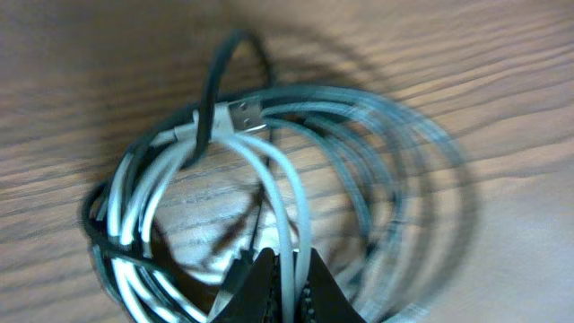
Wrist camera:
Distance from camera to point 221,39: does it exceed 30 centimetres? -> no
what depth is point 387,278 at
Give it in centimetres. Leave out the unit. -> 18.3
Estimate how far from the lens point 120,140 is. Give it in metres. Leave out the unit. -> 0.129
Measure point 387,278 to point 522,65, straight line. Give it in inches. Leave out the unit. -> 6.6
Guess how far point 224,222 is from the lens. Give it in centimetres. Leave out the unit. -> 14.7
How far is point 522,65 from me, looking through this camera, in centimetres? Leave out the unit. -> 19.3
